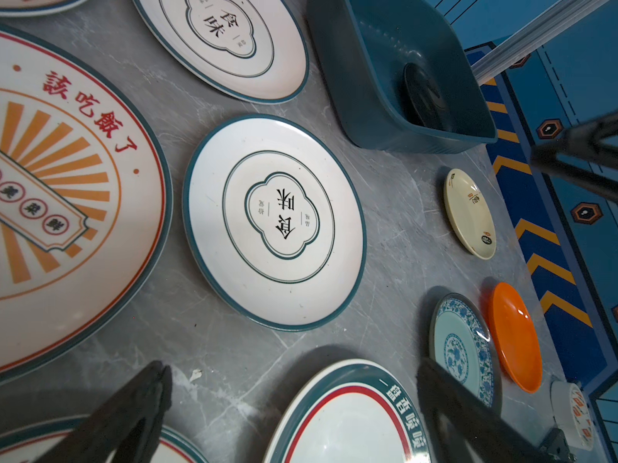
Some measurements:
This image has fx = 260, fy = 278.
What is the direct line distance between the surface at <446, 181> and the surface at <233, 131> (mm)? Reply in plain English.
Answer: Straight-line distance, the surface at <446, 181> to the surface at <233, 131>: 361 millimeters.
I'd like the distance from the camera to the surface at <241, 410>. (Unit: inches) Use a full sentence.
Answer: In camera coordinates, the surface at <241, 410> has a depth of 7.0 inches.
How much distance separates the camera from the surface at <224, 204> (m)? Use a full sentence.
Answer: The distance from the camera to the surface at <224, 204> is 0.207 meters.
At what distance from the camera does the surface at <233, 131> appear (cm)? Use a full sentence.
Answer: The camera sees the surface at <233, 131> at a depth of 21.8 centimeters.
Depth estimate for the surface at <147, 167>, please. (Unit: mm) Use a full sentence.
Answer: The surface at <147, 167> appears at a camera distance of 169 millimeters.
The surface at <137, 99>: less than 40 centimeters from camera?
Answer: yep
